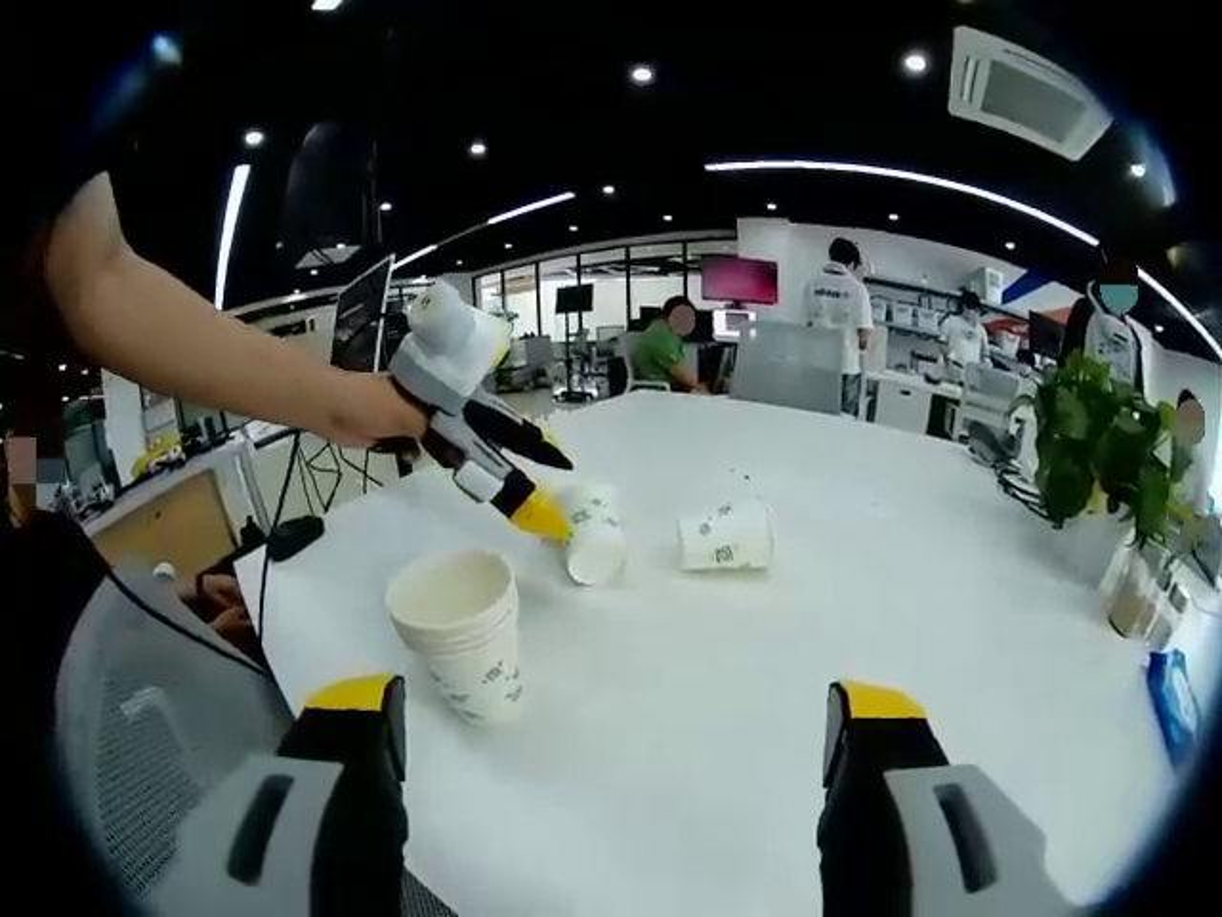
If the white paper cup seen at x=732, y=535 and the red monitor were towed in a line straight toward the camera, would the red monitor be in front?

No.

If pixels are streamed from the bottom row upward, does the white paper cup arrive before the red monitor?

Yes.

Would a camera move just long enough to touch the red monitor be too short to touch the white paper cup?

No.

With a dark bar growing down from the image's top, would the red monitor stay uncovered longer than the white paper cup?

No.

